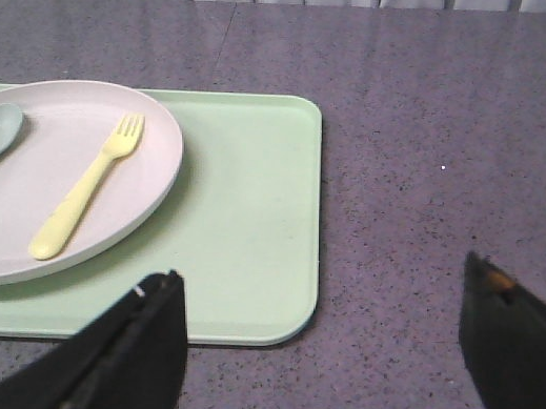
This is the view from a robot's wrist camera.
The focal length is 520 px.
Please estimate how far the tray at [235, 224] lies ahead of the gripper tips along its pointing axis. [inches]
9.9 in forward.

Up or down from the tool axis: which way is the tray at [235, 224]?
For pointing at the tray at [235, 224], the required vertical shift in the tool frame is down.

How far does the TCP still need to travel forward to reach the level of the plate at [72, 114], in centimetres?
37.3 cm ahead.

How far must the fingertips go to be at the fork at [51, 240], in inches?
It's 12.6 in.

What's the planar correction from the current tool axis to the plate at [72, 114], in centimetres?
Move 22.8 cm left and 5.6 cm down.

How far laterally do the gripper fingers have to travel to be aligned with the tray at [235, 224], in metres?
Approximately 0.062 m left.

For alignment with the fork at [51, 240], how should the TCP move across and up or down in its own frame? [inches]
The gripper should go 7.5 in left and 4.4 in down.

